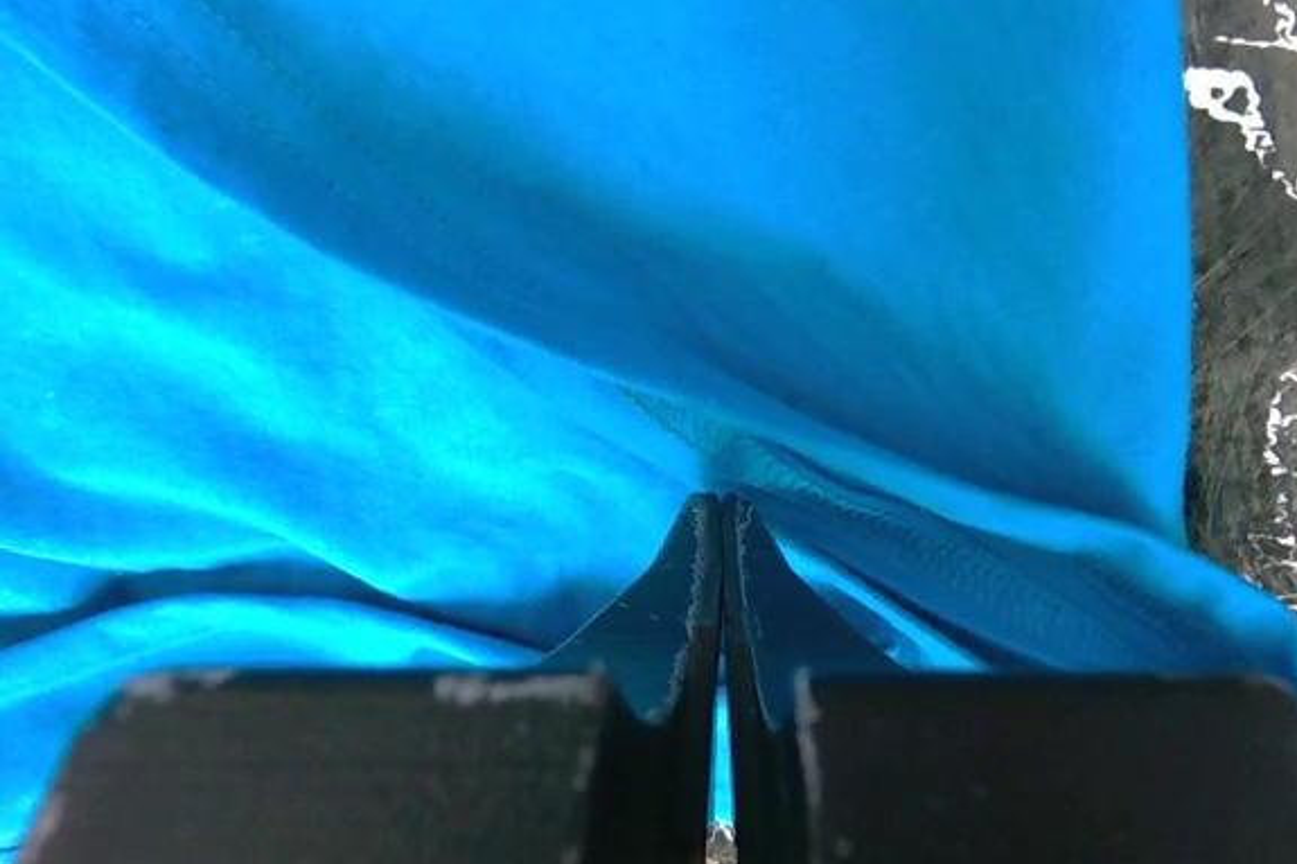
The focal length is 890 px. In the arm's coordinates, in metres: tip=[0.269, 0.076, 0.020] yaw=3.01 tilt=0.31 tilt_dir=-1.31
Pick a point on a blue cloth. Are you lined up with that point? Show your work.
Blue cloth: at (474, 208)
Where the gripper would land: (726, 489)
Offset right in the picture ≈ -0.036 m
Offset up in the picture ≈ 0.052 m
Picture right, in the arm's axes = (cos(yaw), sin(yaw)) = (cos(3.01), sin(3.01)) = (-0.991, 0.131)
Picture up, in the arm's axes = (-sin(yaw), cos(yaw)) = (-0.131, -0.991)
Move = offset right · picture right + offset up · picture up = -0.036 · (-0.991, 0.131) + 0.052 · (-0.131, -0.991) = (0.029, -0.056) m
Goal = tip + move = (0.269, 0.076) + (0.029, -0.056) = (0.298, 0.020) m
Length of the move = √(0.029² + (-0.056)²) = 0.063 m
Lined up (within 0.02 m)? 0.063 ≥ 0.02, so no
